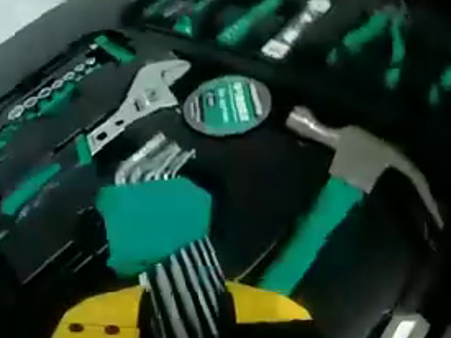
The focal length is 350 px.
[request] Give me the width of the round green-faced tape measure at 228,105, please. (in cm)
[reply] about 5.5cm
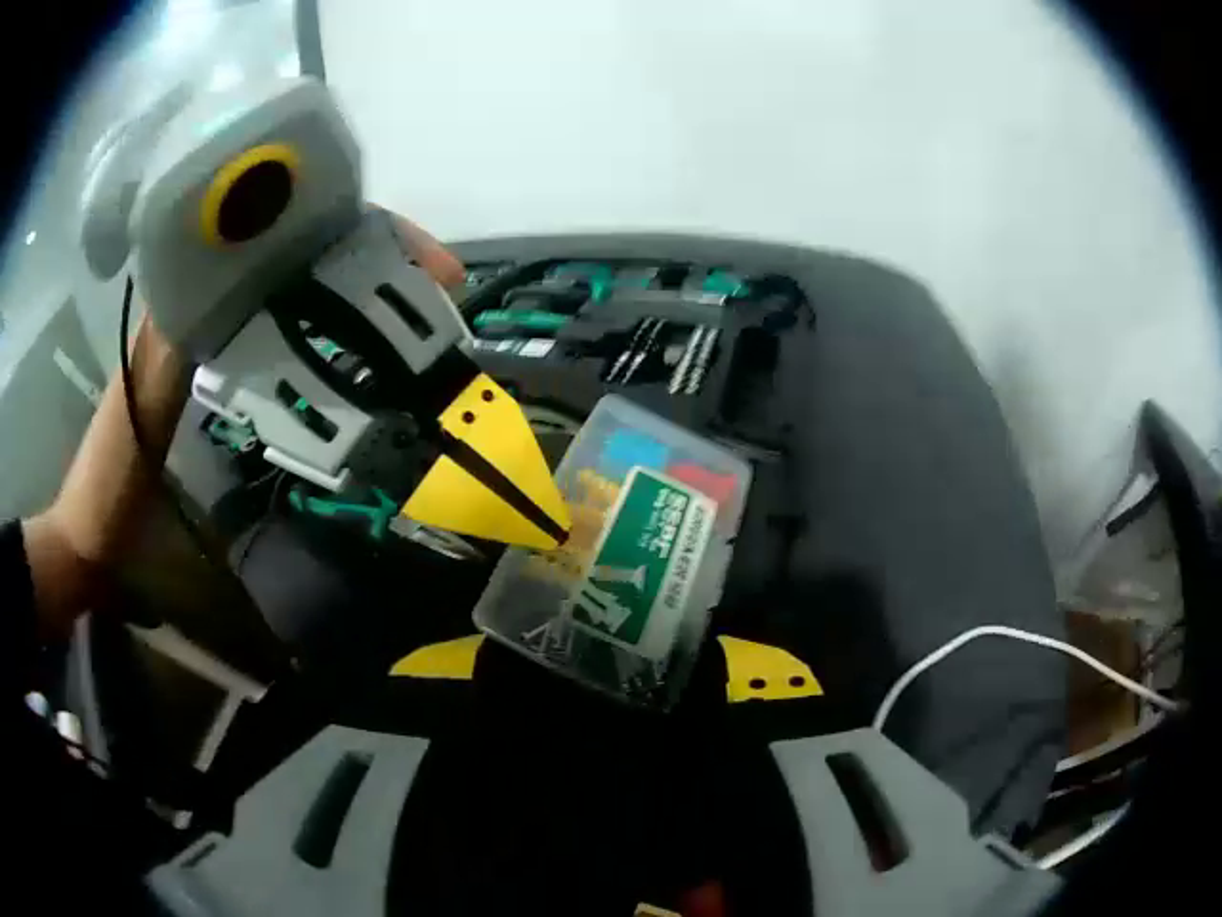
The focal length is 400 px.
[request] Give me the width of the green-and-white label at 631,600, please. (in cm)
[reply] about 3.5cm
